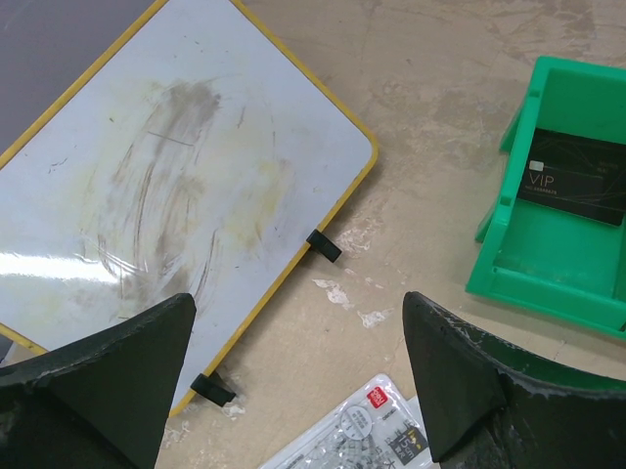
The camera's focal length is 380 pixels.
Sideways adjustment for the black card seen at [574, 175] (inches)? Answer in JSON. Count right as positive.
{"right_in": 9.0}
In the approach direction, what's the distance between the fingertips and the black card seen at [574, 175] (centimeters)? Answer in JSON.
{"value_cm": 17.2}
